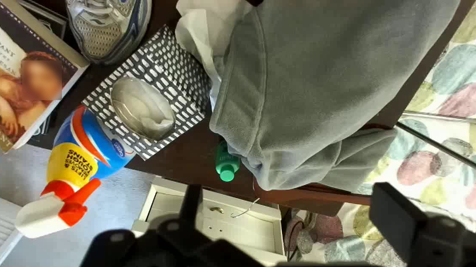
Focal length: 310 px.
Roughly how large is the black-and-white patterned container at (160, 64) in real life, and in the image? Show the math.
Real size ≈ 14.6 cm
Edges: (115, 133), (196, 60)
Size in pixels = √((196 − 115)² + (133 − 60)²) = 109 px
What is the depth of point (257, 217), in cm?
107.9
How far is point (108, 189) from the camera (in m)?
1.798
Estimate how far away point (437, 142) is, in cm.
96.9
